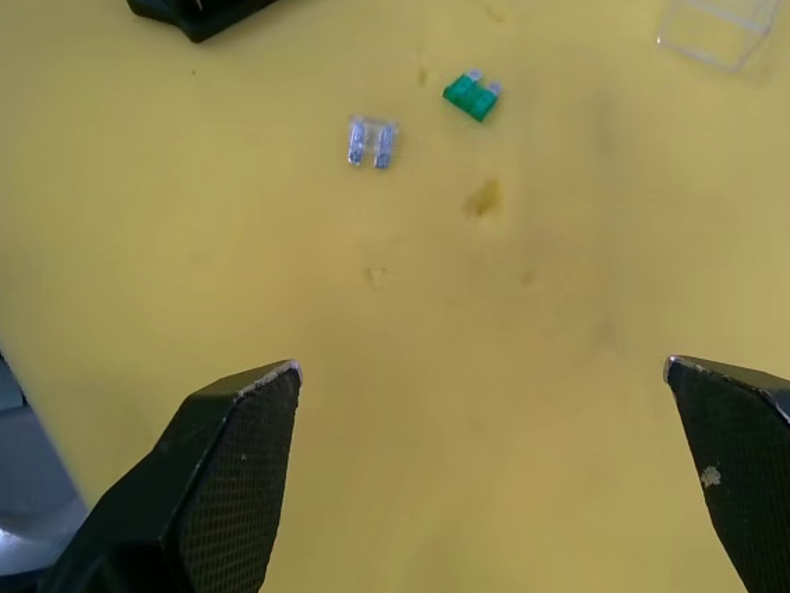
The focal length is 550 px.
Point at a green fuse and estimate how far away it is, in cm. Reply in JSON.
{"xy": [466, 94], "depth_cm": 20.6}
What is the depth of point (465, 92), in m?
0.206
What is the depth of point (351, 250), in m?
0.187
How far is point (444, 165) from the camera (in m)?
0.201
